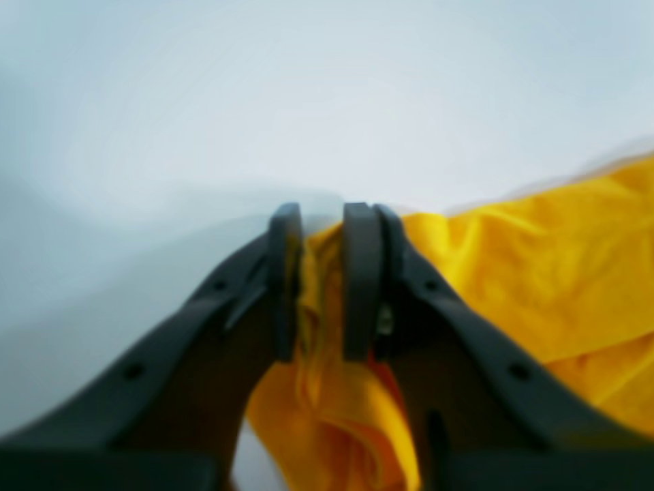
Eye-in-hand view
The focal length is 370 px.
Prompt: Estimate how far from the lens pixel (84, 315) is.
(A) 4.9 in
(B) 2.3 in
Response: A

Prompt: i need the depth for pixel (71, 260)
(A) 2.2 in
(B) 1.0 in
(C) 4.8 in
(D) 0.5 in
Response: C

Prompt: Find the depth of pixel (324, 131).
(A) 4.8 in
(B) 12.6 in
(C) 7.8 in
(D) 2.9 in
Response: A

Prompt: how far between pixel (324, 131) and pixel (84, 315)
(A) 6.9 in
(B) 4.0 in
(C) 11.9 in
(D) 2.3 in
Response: B

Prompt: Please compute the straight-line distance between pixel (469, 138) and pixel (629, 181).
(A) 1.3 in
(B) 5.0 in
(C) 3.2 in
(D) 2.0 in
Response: D

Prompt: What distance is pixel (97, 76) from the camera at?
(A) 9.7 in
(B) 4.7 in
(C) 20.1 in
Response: B

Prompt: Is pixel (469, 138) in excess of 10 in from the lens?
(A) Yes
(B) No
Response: B

